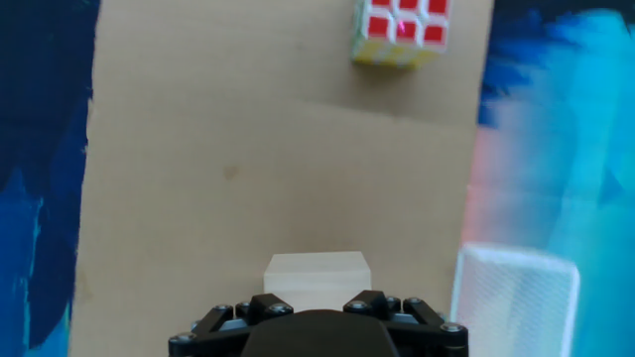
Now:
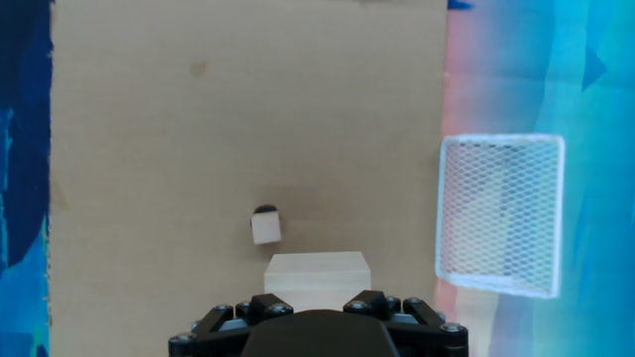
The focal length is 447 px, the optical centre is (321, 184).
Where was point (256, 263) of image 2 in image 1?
hidden
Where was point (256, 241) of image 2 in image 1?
hidden
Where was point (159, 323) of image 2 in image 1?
out of view
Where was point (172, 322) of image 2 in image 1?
out of view
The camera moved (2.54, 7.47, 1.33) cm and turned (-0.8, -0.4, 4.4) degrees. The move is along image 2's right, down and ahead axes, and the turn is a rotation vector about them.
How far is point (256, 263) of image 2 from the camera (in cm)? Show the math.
Same point in image 1: hidden, so can't triangulate
Estimated depth ≈ 34.2 cm
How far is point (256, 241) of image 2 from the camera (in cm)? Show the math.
Same point in image 1: hidden, so can't triangulate
Estimated depth ≈ 32.6 cm
